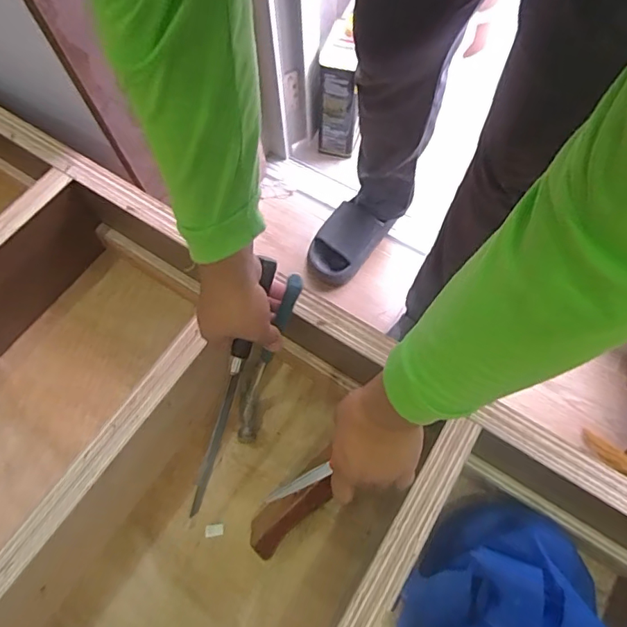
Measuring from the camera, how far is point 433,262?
2.652 ft

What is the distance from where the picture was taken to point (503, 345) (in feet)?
0.956

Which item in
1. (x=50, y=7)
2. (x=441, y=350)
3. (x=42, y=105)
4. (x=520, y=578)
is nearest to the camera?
(x=441, y=350)

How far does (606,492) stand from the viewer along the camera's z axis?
496mm

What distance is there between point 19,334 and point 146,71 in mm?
548

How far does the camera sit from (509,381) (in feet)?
1.030

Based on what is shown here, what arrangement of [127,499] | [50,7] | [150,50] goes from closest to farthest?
[150,50], [50,7], [127,499]

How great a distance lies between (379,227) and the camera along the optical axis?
39.90 inches

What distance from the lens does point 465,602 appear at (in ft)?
1.736

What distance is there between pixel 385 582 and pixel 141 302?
0.520m

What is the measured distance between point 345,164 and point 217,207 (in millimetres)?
897

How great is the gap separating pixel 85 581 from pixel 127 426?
22.6cm

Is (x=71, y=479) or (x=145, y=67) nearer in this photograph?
(x=145, y=67)

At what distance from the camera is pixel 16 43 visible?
2.773 feet

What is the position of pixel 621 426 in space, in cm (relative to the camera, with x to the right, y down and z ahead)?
(51.7, 19.0, 83.0)

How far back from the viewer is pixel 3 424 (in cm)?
67.5

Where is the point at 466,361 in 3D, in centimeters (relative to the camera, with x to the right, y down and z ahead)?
(10.1, 3.1, 32.6)

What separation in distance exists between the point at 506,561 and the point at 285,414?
318 millimetres

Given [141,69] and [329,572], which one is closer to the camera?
[141,69]

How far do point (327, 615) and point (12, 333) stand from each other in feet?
1.853

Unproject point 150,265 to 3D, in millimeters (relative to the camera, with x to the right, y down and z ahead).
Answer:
(-240, -71, 730)

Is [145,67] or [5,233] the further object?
[5,233]

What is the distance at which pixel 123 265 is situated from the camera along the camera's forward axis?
2.586ft
